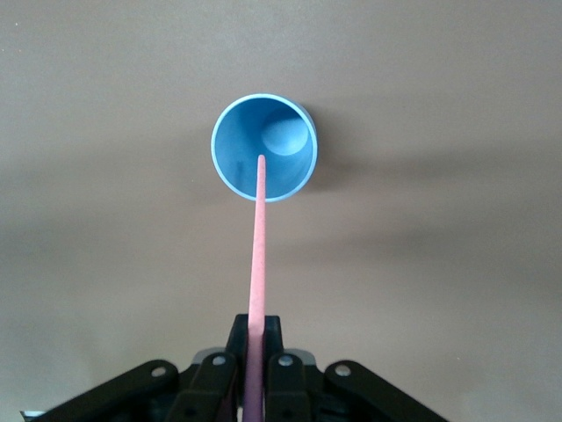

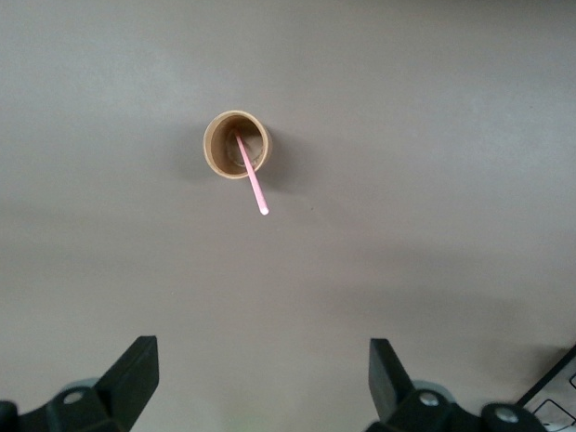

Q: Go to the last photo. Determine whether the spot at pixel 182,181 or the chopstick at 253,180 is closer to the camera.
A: chopstick at 253,180
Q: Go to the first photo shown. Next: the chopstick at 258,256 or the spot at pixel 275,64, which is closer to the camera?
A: chopstick at 258,256
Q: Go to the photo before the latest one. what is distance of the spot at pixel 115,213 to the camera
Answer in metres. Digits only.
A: 0.413
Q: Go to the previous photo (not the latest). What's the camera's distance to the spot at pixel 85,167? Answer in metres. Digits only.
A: 0.398
